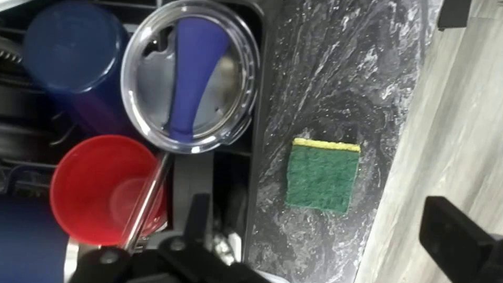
<question>I'm wondering whether the green sponge at (323, 178) is less wide than 3.1 cm. Return a boolean.</question>
<answer>False</answer>
<question>Which is at less depth: the metal rod at (145, 204) or the green sponge at (323, 178)?</question>
<answer>The metal rod.</answer>
